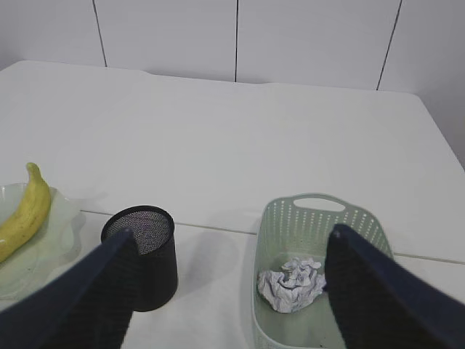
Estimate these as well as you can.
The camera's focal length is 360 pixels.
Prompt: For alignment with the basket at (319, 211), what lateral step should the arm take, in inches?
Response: Looks like 5.0 in right.

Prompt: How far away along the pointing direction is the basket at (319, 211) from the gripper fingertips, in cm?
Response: Still 31.5 cm.

